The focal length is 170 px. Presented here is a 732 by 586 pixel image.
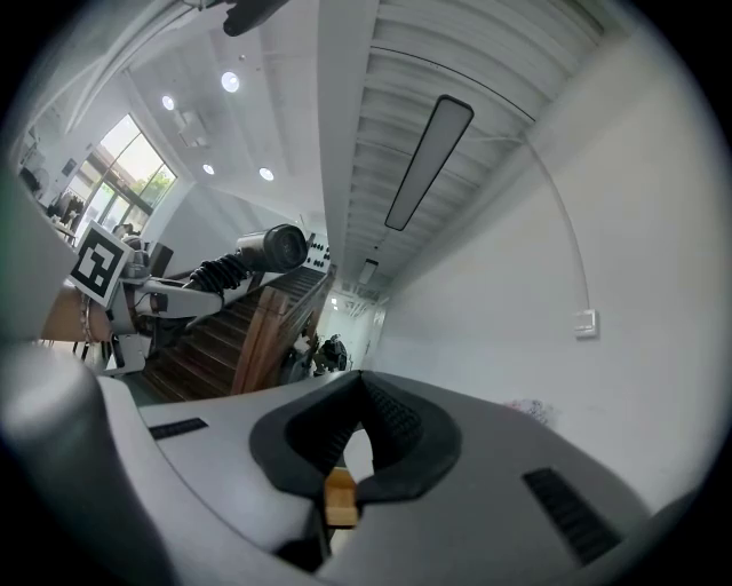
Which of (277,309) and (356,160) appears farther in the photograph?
(356,160)

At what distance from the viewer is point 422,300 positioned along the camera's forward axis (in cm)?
192.4

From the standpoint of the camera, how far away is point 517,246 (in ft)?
2.499

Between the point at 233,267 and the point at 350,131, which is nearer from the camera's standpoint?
the point at 233,267

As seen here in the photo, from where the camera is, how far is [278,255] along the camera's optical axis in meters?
0.209

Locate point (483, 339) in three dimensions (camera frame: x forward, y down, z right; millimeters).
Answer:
(845, 295, 667)

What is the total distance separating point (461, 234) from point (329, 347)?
3.804 meters

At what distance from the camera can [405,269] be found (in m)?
3.158

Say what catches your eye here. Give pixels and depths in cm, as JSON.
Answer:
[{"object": "dryer", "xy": [271, 248], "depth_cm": 20.1}, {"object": "wooden staircase", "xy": [235, 333], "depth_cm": 194.2}]

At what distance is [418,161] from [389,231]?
1.415 metres

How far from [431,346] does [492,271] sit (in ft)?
2.596

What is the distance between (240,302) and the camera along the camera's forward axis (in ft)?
8.379

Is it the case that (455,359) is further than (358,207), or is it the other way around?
(358,207)

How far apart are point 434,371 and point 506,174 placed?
1.578 metres

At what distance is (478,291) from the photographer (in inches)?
39.98

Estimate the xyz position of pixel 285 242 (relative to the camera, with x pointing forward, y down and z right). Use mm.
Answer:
(214, -60, -106)

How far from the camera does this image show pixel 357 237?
2.705 m

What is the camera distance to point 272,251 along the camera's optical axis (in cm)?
20.2
